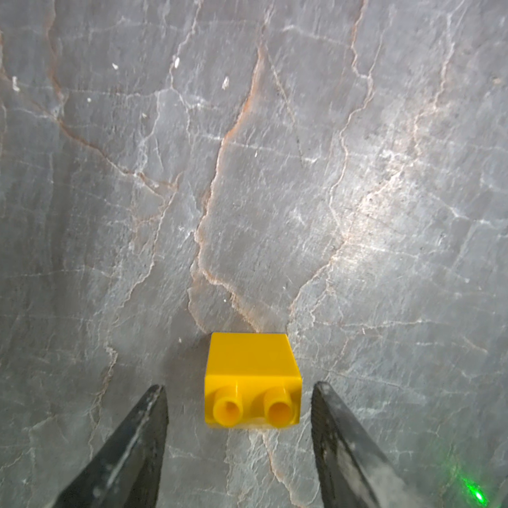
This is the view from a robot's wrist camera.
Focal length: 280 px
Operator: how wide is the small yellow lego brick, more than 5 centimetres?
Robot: Nope
